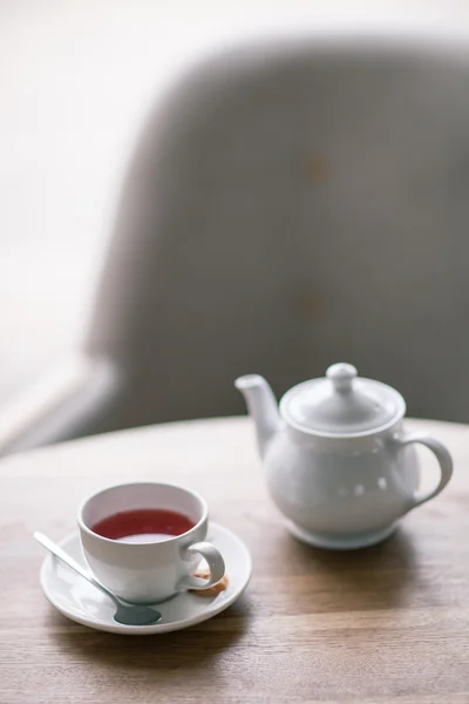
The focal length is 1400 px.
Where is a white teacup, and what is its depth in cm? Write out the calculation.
Position in the image: (148, 555)
Endpoints: (79, 522), (224, 568)
Apparent size = sqrt((224 - 79)**2 + (568 - 522)**2) = 152 px
Actual size ~ 11.5 cm
Depth = focal length * actual size / apparent size = 1400 * 11.5 / 152 = 105.9 cm
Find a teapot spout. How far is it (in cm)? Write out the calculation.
Position in the image: (260, 407)
Endpoints: (251, 374), (263, 455)
Apparent size = sqrt((263 - 251)**2 + (455 - 374)**2) = 82 px
Actual size ~ 7.2 cm
Depth = focal length * actual size / apparent size = 1400 * 7.2 / 82 = 122.9 cm
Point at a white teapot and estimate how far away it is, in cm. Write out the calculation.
Position in the image: (339, 458)
Endpoints: (245, 376), (402, 514)
Apparent size = sqrt((402 - 245)**2 + (514 - 376)**2) = 209 px
Actual size ~ 17.4 cm
Depth = focal length * actual size / apparent size = 1400 * 17.4 / 209 = 116.6 cm
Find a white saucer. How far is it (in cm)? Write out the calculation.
Position in the image: (172, 609)
Endpoints: (48, 597), (247, 581)
Apparent size = sqrt((247 - 48)**2 + (597 - 581)**2) = 200 px
Actual size ~ 15.5 cm
Depth = focal length * actual size / apparent size = 1400 * 15.5 / 200 = 108.5 cm
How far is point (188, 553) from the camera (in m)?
1.061
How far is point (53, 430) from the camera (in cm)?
155.9
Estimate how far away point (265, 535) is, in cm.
121.3
